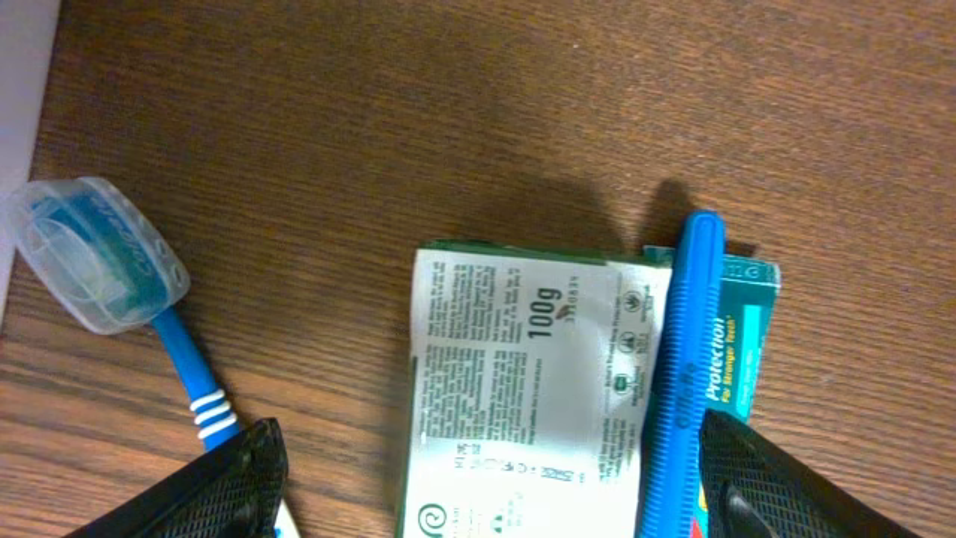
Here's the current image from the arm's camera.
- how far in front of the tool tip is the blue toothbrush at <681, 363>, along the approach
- ~2.1 cm
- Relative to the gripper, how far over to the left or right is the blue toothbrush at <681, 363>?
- right by 4.8 cm
